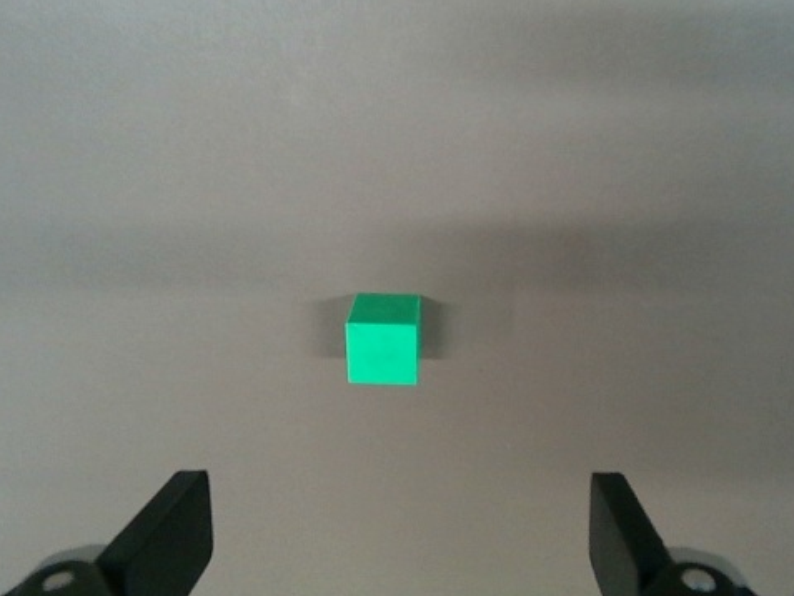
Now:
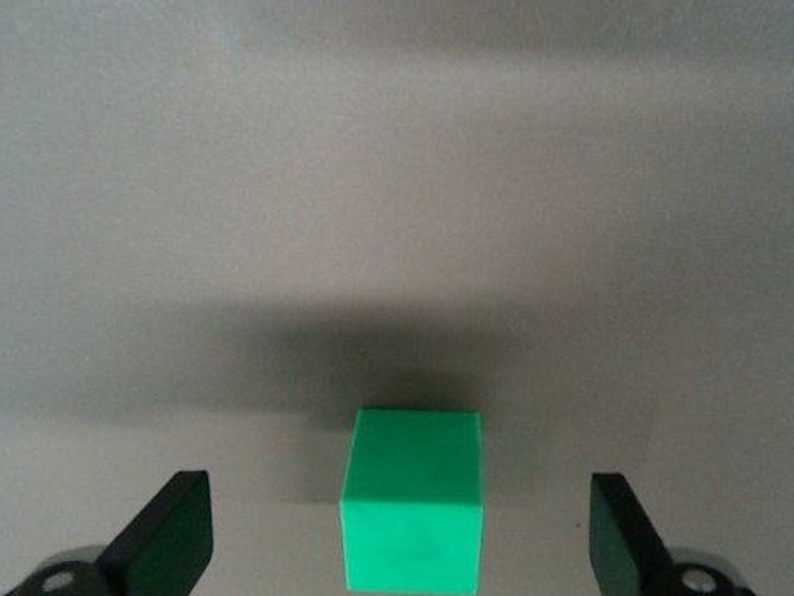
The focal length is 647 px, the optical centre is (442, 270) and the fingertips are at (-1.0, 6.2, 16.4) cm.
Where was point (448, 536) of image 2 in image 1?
[401, 344]
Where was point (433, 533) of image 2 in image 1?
[393, 342]
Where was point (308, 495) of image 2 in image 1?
[319, 350]
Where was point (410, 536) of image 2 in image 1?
[381, 345]
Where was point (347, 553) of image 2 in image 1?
[342, 356]
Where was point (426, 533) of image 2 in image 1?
[390, 342]
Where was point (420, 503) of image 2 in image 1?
[383, 327]
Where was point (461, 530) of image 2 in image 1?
[408, 339]
